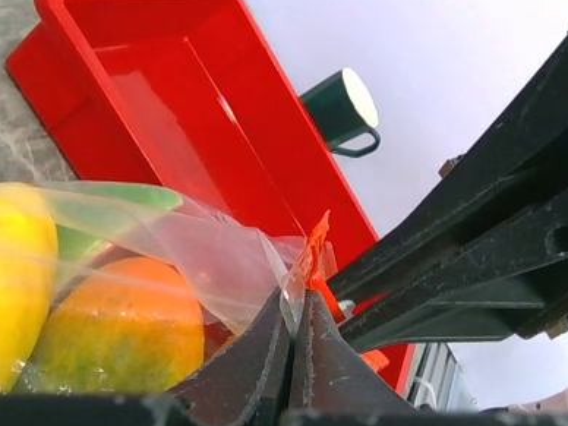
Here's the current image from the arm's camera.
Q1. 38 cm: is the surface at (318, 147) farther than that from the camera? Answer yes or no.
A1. yes

